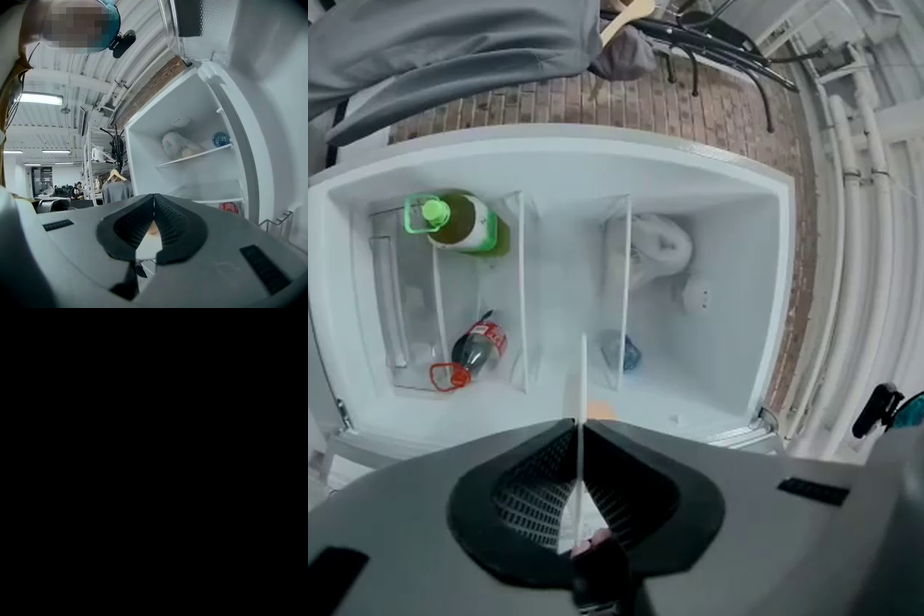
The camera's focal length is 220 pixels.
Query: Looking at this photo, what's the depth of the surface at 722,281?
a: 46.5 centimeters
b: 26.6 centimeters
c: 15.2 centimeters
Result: a
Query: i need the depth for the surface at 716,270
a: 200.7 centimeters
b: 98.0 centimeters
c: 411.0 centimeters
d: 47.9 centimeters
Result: d
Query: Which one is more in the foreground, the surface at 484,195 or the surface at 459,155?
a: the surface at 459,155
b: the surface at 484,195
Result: a
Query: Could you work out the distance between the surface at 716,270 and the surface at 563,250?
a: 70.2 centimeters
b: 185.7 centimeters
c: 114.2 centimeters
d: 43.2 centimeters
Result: d
